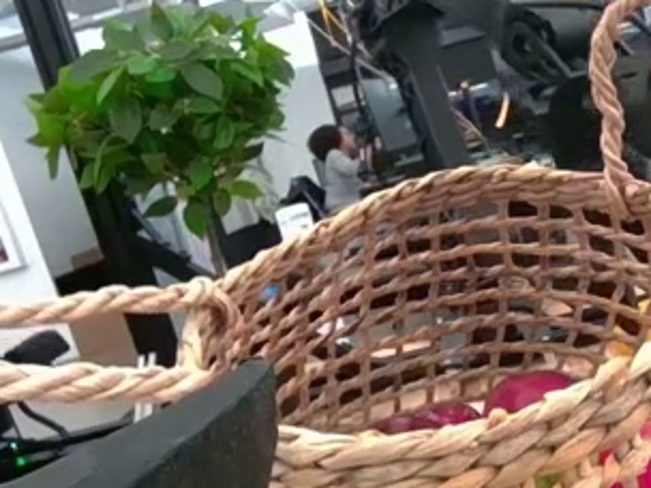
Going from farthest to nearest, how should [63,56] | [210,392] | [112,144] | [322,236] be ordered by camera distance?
[63,56], [112,144], [322,236], [210,392]

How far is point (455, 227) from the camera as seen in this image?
446 millimetres

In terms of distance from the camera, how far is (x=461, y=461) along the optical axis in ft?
0.619

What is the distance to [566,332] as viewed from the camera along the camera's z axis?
0.470 meters

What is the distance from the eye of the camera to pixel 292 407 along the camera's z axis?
0.423m

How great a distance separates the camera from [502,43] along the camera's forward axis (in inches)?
21.37

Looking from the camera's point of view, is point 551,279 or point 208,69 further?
point 208,69

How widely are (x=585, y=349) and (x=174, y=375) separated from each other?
325 millimetres

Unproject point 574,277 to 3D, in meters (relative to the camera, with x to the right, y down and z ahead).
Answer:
(0.166, 0.022, 0.439)

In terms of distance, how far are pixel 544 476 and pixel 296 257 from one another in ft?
0.737

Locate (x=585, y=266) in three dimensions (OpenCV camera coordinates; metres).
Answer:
(0.169, 0.014, 0.426)

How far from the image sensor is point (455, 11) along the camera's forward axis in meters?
0.614

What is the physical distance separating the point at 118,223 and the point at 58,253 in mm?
5321

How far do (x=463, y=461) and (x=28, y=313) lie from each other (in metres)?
0.170

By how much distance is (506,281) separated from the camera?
46.4 centimetres

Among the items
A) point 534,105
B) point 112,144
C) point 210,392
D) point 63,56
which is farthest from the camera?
point 63,56

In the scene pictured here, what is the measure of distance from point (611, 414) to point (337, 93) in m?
4.864

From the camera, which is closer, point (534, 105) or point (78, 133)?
point (534, 105)

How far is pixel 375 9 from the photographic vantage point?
72.3 centimetres

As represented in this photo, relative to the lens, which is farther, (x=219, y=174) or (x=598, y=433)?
(x=219, y=174)

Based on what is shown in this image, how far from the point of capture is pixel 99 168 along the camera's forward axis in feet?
2.171

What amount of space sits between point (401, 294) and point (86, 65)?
0.350 meters

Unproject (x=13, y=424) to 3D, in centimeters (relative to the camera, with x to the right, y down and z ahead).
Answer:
(-36.9, 22.1, 91.7)
